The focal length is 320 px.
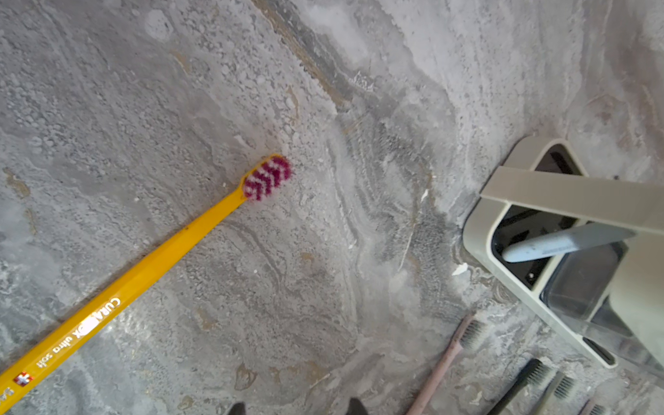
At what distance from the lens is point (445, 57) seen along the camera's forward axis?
187mm

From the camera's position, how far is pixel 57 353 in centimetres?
12.4

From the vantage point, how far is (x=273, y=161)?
14.8 centimetres

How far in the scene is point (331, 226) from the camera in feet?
0.587

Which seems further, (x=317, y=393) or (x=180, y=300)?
(x=317, y=393)

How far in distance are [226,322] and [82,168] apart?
95 mm

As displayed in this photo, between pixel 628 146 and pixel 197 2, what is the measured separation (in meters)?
0.309

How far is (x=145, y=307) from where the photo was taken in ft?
0.475

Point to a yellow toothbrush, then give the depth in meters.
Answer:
[122,295], 0.133 meters

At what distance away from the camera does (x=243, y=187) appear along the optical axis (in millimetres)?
145

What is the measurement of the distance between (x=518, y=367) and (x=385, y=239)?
183 mm

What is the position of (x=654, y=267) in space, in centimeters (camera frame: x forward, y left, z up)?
(14.0, -12.4, -2.3)

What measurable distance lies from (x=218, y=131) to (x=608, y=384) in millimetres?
438

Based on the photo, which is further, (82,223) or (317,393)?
(317,393)

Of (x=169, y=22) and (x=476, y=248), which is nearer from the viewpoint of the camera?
(x=169, y=22)

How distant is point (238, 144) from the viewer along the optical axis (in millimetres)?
149

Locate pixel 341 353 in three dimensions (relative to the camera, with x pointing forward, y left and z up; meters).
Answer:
(0.200, -0.005, -0.086)

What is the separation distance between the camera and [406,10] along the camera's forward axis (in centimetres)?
17.2
